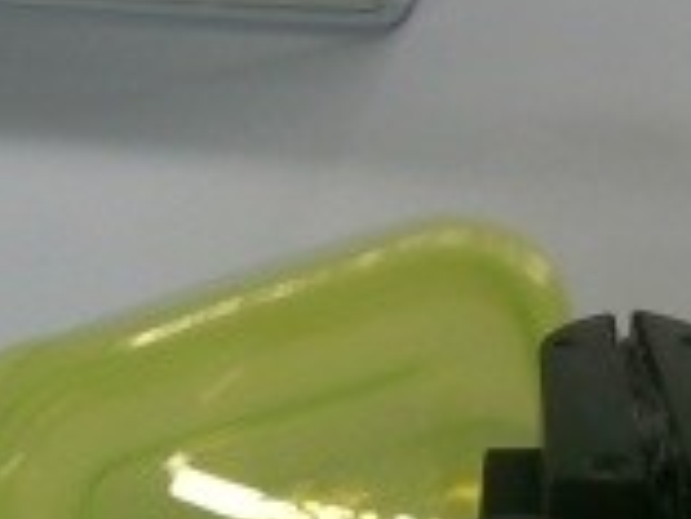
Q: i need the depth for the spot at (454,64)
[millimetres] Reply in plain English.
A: The camera sees the spot at (454,64) at a depth of 259 mm.
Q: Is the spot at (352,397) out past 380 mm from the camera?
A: no
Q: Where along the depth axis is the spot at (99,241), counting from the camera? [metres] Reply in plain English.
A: In camera coordinates, the spot at (99,241) has a depth of 0.27 m.
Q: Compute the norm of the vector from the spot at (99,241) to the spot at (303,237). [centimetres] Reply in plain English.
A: The distance from the spot at (99,241) to the spot at (303,237) is 6 cm.
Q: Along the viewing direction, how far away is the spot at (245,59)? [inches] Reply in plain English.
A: The distance from the camera to the spot at (245,59) is 11 in.
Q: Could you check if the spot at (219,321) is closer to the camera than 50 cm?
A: yes
